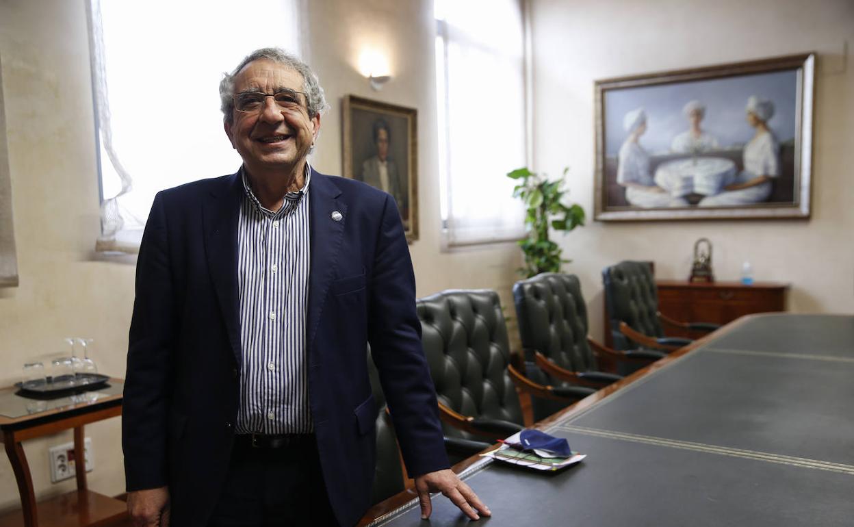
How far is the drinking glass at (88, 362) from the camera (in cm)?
297.1
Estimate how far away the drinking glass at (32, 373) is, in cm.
281.4
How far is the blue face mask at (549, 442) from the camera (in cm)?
167.4
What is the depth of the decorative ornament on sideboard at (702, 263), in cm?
577.0
